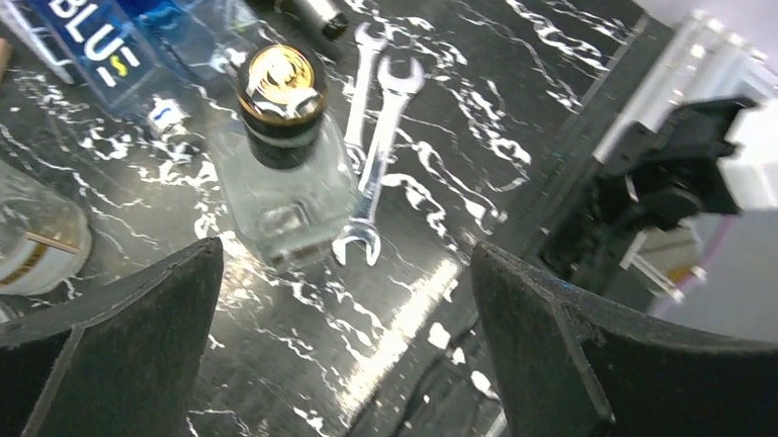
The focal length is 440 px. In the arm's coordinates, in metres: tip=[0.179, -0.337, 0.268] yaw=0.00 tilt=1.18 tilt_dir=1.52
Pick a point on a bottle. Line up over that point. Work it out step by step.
Bottle: at (10, 230)
Spot straight below the gripper: (311, 300)
Error right in the picture ≈ -0.191 m
Error up in the picture ≈ 0.032 m
Picture right, in the arm's axes = (cos(yaw), sin(yaw)) = (cos(0.00), sin(0.00)) = (1.000, 0.000)
Picture up, in the arm's axes = (-sin(yaw), cos(yaw)) = (0.000, 1.000)
Move = error right · picture right + error up · picture up = -0.191 · (1.000, 0.000) + 0.032 · (0.000, 1.000) = (-0.191, 0.032) m
Goal = tip + move = (0.179, -0.337) + (-0.191, 0.032) = (-0.012, -0.305) m
Distance to move = √((-0.191)² + 0.032²) = 0.194 m
Lined up before moving (within 0.02 m)? 0.194 ≥ 0.02, so no
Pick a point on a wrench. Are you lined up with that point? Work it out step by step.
Wrench: at (400, 88)
Spot straight below the gripper: (311, 300)
Error right in the picture ≈ 0.084 m
Error up in the picture ≈ 0.212 m
Picture right, in the arm's axes = (cos(yaw), sin(yaw)) = (cos(0.00), sin(0.00)) = (1.000, 0.000)
Picture up, in the arm's axes = (-sin(yaw), cos(yaw)) = (0.000, 1.000)
Move = error right · picture right + error up · picture up = 0.084 · (1.000, 0.000) + 0.212 · (0.000, 1.000) = (0.084, 0.212) m
Goal = tip + move = (0.179, -0.337) + (0.084, 0.212) = (0.263, -0.125) m
Distance to move = √(0.084² + 0.212²) = 0.228 m
Lined up (within 0.02 m)? 0.228 ≥ 0.02, so no
